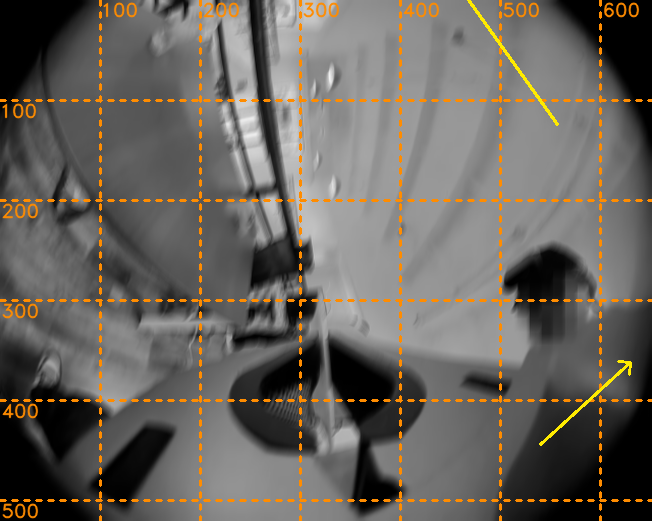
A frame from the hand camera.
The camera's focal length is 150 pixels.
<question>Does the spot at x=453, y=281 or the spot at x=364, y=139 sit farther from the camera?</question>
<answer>the spot at x=364, y=139</answer>
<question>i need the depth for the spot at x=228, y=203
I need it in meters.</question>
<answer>0.6 m</answer>
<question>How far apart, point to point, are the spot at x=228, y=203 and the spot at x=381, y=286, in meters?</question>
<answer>3.8 m</answer>
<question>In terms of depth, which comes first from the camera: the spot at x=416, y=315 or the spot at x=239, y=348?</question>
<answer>the spot at x=239, y=348</answer>
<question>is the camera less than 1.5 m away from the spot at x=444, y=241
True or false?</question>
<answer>false</answer>
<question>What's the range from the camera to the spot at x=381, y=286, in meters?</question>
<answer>3.8 m</answer>
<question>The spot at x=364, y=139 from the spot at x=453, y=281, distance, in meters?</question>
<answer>4.4 m</answer>
